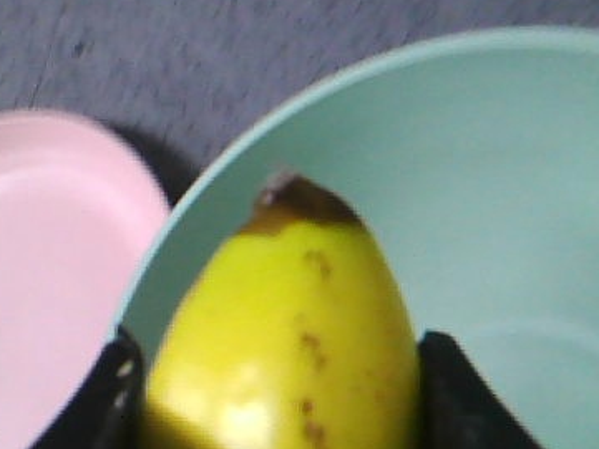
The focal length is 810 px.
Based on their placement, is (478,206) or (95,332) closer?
(478,206)

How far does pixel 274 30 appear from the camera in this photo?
13.99 inches

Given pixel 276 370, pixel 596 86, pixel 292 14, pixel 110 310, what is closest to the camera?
pixel 276 370

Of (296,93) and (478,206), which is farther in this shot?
(296,93)

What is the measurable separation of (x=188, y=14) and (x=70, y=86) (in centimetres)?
6.8

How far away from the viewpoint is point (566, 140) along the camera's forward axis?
0.226 meters

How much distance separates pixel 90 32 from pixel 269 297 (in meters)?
0.334

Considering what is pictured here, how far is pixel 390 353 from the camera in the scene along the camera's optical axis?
0.317ft

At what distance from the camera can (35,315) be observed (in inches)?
13.41

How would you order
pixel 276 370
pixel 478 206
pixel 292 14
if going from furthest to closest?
pixel 292 14, pixel 478 206, pixel 276 370

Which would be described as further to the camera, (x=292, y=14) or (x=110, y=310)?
(x=292, y=14)

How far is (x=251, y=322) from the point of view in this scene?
9.2cm

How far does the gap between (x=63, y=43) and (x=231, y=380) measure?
34.6 cm

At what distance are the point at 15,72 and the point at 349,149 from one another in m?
0.238

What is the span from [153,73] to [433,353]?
291mm

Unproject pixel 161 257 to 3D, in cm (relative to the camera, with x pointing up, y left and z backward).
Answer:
(-0.9, 3.8, -22.4)

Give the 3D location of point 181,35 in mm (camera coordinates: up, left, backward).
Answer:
(88, 55, -373)

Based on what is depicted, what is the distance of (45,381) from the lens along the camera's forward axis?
12.90 inches

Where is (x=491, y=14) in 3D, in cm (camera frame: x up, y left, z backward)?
(8.3, -7.5, -32.1)

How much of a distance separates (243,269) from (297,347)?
13 mm

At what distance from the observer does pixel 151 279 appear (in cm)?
22.3

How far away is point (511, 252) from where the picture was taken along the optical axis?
0.262 m

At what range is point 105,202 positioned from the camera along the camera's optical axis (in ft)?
1.117
